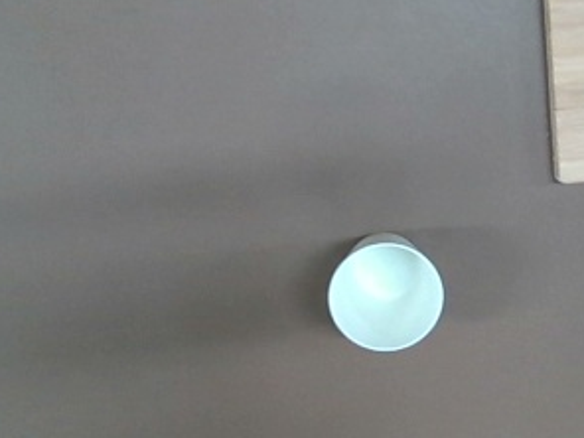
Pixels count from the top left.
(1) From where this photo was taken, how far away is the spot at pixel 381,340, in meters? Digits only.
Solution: 0.521
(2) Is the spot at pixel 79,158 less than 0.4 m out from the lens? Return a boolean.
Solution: false
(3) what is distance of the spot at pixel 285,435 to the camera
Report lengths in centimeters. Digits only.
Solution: 62.5
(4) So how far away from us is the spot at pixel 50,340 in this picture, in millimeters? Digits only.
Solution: 629
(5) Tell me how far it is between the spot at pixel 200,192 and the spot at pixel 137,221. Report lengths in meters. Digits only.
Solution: 0.055
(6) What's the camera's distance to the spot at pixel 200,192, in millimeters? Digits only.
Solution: 594
